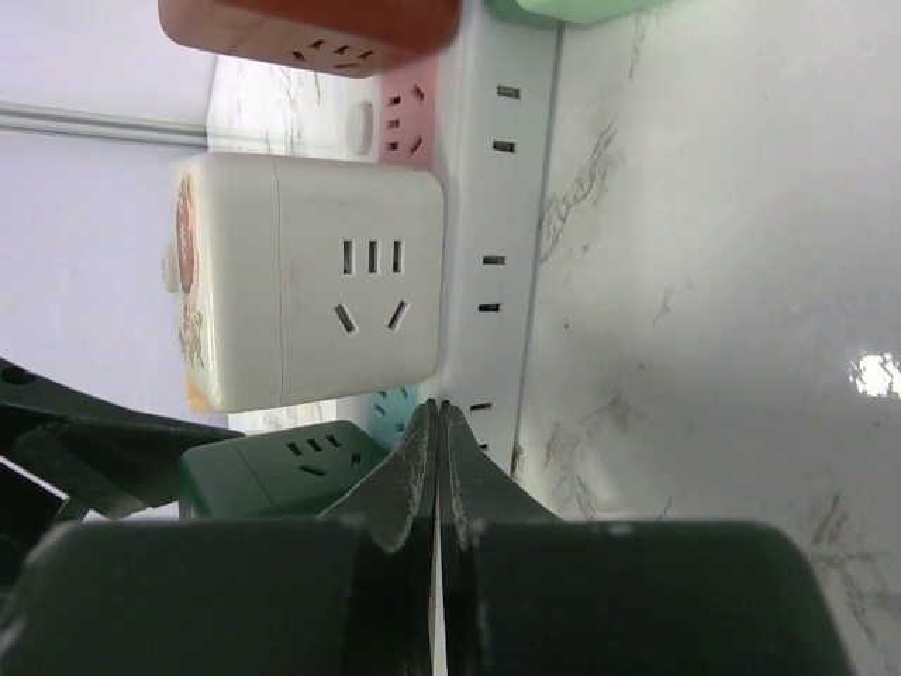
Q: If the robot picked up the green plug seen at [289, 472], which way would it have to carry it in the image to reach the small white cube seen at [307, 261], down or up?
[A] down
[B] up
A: [B] up
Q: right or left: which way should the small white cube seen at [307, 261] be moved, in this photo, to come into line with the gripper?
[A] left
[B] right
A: [B] right
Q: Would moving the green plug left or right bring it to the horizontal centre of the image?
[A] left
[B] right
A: [B] right
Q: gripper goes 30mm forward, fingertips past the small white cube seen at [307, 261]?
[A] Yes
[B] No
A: [A] Yes
